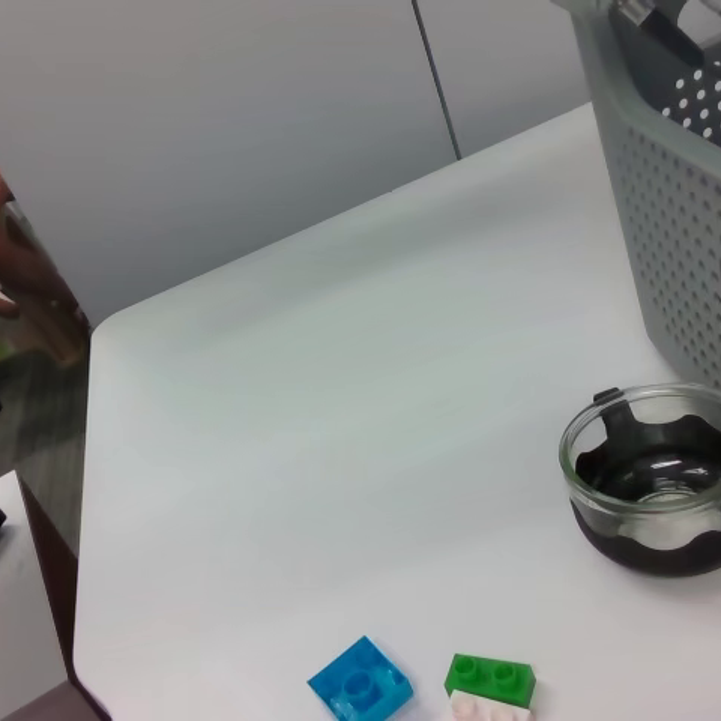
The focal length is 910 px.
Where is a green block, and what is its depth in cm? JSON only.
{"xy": [494, 679], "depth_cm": 34.6}
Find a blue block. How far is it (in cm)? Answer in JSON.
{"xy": [361, 687], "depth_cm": 36.7}
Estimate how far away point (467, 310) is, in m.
0.572
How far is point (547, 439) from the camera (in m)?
0.451
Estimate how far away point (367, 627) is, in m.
0.399
